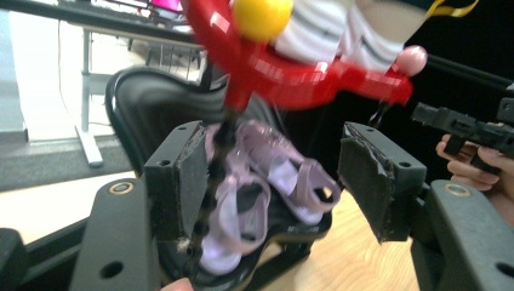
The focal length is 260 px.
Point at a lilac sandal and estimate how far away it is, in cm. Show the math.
Position in the image: (302, 178)
Opposite edges: (247, 122), (326, 211)
Apparent span = sqrt((326 - 247)^2 + (211 - 122)^2) = 119 px
Real span ≈ 16.2 cm
Depth = focal length * real span / apparent span = 260 * 16.2 / 119 = 35.4 cm
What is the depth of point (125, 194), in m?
0.069
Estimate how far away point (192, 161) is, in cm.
8.6
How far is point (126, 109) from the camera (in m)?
0.311
